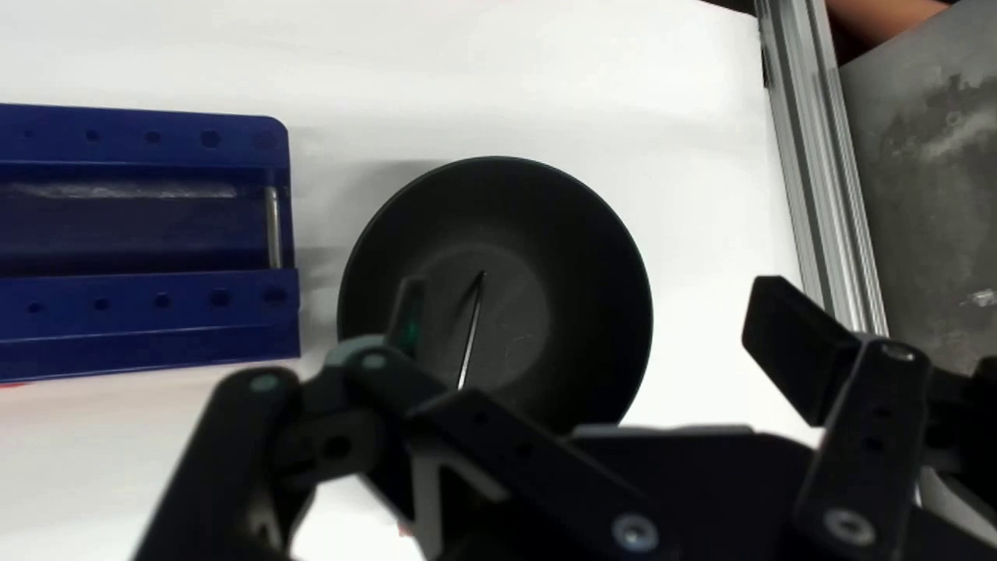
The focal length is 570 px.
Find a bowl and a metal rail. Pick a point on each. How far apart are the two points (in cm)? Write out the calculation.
Bowl: at (596, 257), depth ≈ 35.2 cm
Metal rail: at (818, 171), depth ≈ 44.1 cm
Gap in the image plane ≈ 19.8 cm
Depth gap = 44.1 − 35.2 = 8.9 cm
Distance = √(gap in the image plane² + depth gap²) = √(19.8² + 8.9²) = 21.7 cm
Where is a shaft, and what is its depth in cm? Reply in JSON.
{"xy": [469, 344], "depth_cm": 34.4}
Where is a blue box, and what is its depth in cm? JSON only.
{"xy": [141, 312], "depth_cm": 25.3}
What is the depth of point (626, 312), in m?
0.350
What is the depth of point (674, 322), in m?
0.403
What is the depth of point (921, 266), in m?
0.413
